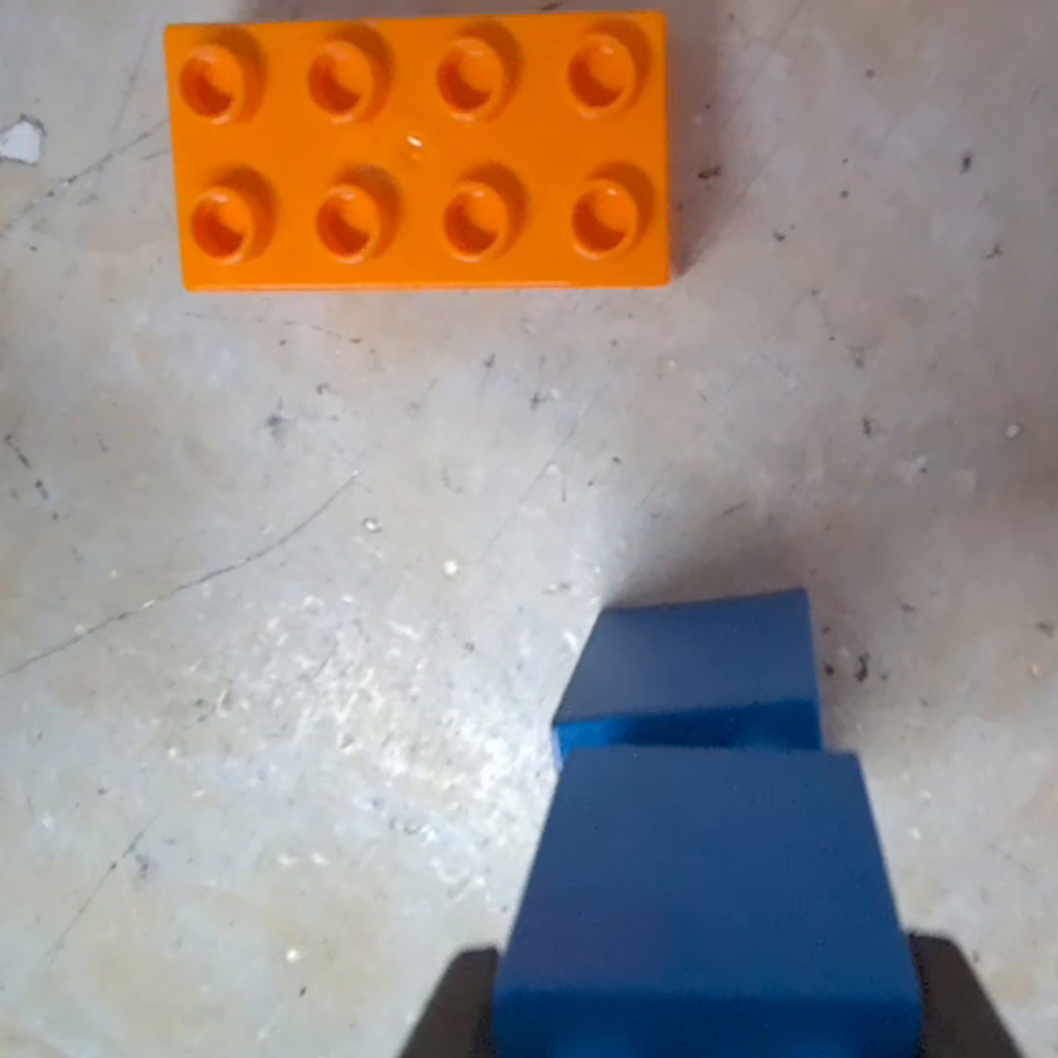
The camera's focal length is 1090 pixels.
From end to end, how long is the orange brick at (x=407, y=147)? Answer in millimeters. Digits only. 65
